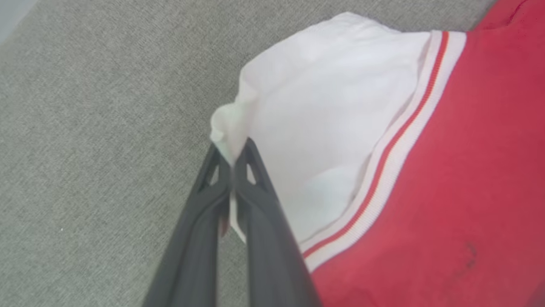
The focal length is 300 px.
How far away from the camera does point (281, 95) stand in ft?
0.532

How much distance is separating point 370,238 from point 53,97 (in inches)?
7.69

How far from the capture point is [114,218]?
0.160 metres

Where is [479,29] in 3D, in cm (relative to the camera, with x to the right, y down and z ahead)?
(11.6, -6.9, 16.5)

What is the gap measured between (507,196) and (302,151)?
0.369ft

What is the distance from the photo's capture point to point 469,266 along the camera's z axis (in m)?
0.167

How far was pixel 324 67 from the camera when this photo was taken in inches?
6.37

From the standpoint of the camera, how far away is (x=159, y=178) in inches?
6.30

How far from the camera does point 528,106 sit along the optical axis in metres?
0.169

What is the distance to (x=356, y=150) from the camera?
0.164 m

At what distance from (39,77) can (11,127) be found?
0.034 meters

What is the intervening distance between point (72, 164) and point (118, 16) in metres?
0.091

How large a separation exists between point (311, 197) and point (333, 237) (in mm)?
23

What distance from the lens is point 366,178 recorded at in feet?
0.531

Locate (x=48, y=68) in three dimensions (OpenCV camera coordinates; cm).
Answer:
(-13.5, -5.0, 16.0)

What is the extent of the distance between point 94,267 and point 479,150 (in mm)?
221

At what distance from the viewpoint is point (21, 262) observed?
0.523 ft

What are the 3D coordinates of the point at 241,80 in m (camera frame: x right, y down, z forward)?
(-0.017, -0.040, 0.160)
